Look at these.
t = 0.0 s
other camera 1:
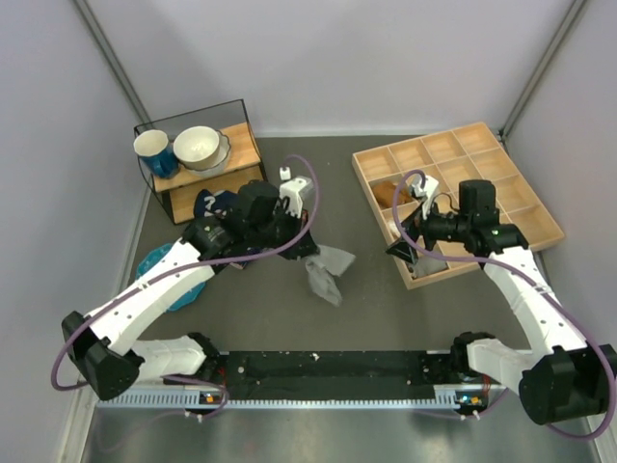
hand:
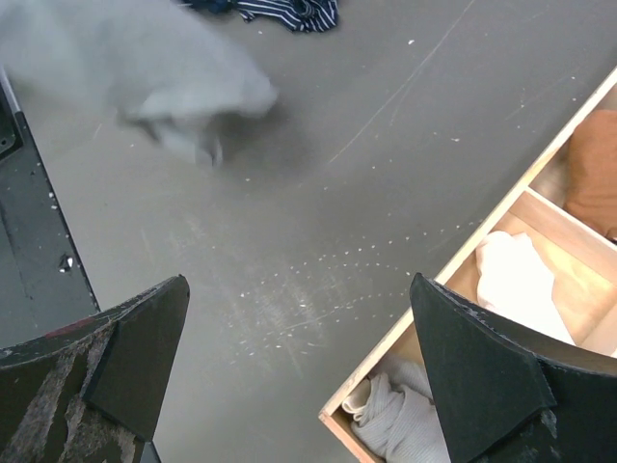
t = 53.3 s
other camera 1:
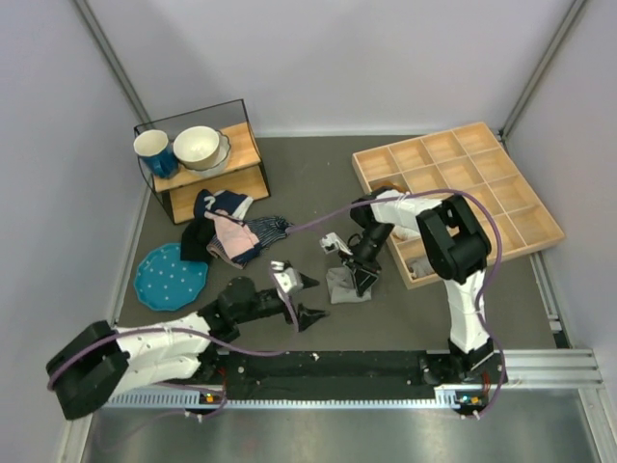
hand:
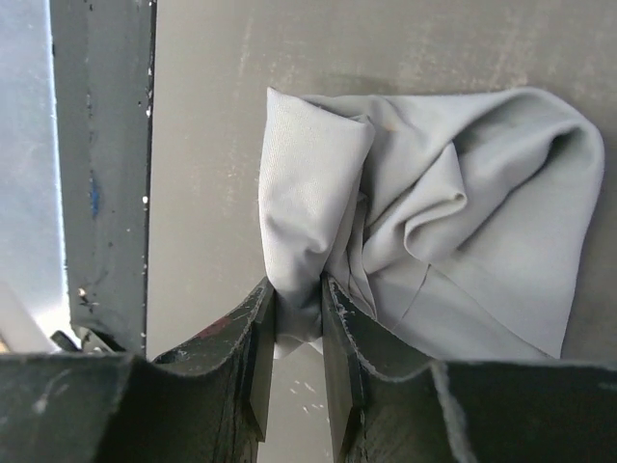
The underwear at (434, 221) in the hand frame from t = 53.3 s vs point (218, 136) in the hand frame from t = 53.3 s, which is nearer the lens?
The underwear at (434, 221) in the hand frame from t = 53.3 s
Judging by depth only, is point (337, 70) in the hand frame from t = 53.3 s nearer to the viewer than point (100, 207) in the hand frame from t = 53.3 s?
Yes
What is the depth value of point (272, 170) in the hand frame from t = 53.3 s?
12.2 centimetres
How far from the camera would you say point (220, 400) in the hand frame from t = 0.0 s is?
32.9 centimetres
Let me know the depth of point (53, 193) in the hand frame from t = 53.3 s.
31.3 centimetres
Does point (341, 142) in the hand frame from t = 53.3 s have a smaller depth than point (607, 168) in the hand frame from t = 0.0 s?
Yes
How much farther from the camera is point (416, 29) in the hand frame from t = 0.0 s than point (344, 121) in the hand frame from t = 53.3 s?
26.1 centimetres
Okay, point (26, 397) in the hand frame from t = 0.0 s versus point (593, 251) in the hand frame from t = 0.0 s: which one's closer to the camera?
Point (26, 397) in the hand frame from t = 0.0 s
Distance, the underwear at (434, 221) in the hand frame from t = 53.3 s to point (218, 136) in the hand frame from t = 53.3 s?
12.1 centimetres
